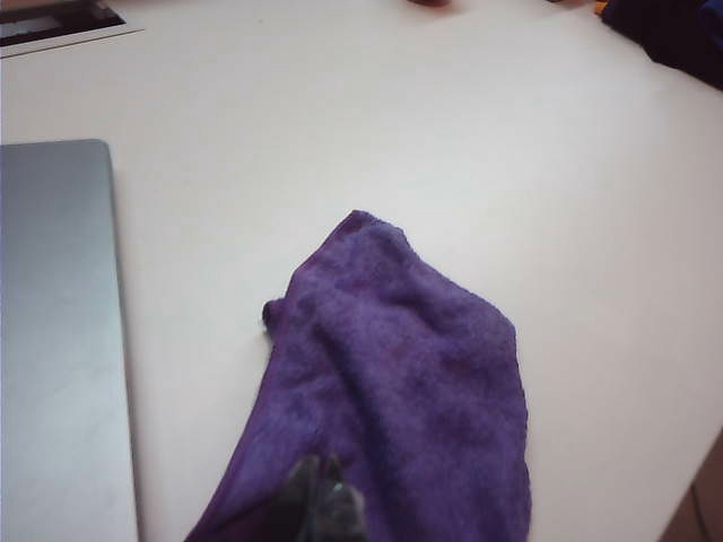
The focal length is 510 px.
- Which way should the end effector shift to line up with the silver-grey laptop, left or right?
A: right
B: left
- B
- hmm, the purple rag... left of my hand or right?
A: left
B: right
- B
- After going 20 cm forward, am I still short of the purple rag?
A: No
B: Yes
- A
- 3.7 cm forward along the gripper axis — would that still leave it short of the silver-grey laptop?
A: No
B: Yes
- B
